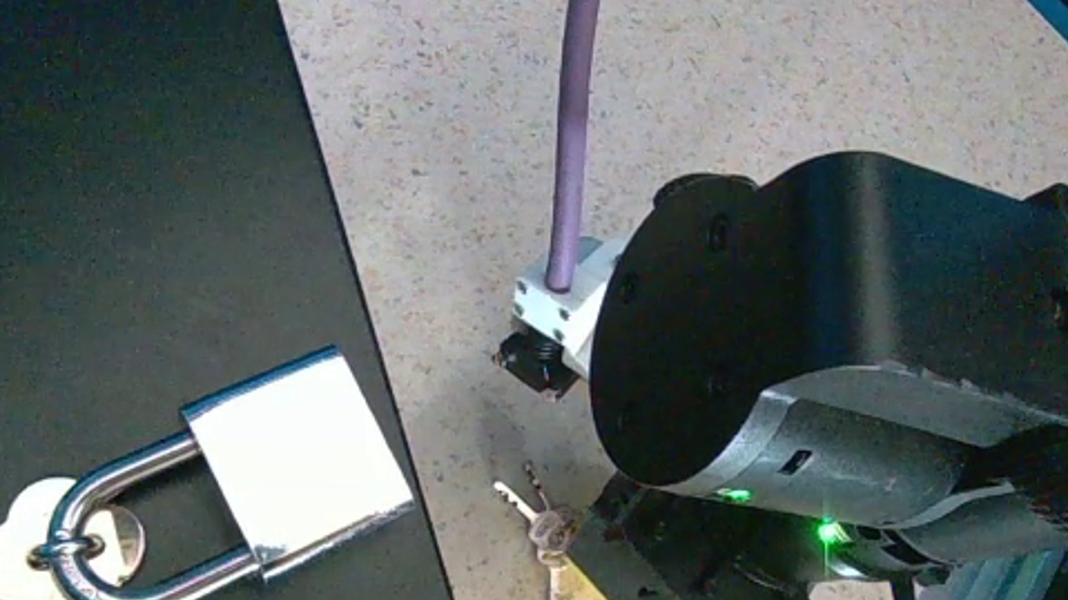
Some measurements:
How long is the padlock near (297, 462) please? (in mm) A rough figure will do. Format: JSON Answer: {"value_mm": 51}
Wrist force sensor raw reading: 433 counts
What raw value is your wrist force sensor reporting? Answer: My wrist force sensor is reporting 433 counts.
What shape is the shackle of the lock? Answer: U-shaped
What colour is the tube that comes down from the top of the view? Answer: The tube is purple.
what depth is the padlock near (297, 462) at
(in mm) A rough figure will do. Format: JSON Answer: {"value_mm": 131}
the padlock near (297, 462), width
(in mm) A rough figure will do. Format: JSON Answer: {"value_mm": 24}
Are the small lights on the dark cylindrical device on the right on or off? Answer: On
